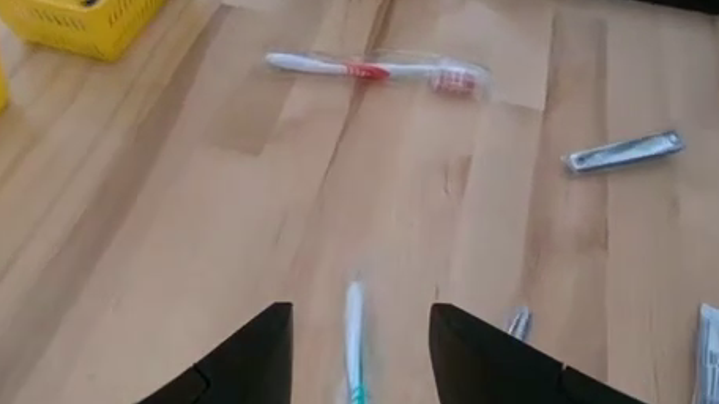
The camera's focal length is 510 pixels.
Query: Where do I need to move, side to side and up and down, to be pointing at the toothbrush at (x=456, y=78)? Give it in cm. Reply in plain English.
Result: Translate 9.4 centimetres right and 4.0 centimetres up.
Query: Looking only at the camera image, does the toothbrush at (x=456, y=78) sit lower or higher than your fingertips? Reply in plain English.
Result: In the camera image, the toothbrush at (x=456, y=78) appears higher than the fingertips.
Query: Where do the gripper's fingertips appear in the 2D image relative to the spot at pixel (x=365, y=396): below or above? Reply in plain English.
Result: The gripper's fingertips appear above the spot at pixel (x=365, y=396) in the 2D image.
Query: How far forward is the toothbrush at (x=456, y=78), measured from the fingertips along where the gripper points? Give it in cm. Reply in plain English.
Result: 31.1 centimetres or so.
